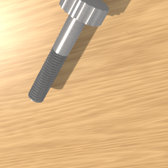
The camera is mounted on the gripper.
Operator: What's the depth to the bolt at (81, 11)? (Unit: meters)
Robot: ~0.176 meters
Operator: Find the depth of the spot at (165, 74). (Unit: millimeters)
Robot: ~209 millimeters
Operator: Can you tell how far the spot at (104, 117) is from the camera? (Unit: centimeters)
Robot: ~23.3 centimeters
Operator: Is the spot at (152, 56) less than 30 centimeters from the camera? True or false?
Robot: true
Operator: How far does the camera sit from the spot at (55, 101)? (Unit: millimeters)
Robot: ~237 millimeters
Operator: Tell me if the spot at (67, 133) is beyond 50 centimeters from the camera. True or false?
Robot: false
